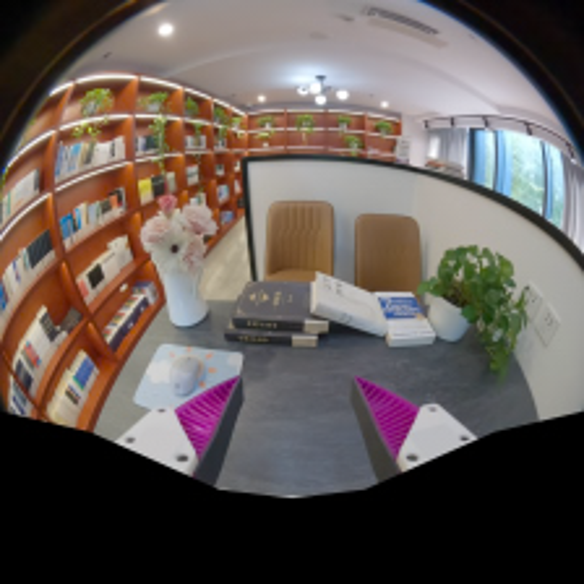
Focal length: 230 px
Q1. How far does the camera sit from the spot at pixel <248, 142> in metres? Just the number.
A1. 3.82

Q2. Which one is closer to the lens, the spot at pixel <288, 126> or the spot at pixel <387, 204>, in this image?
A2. spot at pixel <387, 204>

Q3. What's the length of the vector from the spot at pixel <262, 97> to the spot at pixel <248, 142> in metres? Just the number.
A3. 1.09

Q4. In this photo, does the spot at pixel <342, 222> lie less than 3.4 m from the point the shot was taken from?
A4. Yes

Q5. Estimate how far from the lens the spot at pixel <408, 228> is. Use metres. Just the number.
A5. 1.09

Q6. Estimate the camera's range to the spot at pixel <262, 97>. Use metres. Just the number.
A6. 2.86

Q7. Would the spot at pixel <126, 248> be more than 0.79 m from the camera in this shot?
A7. Yes

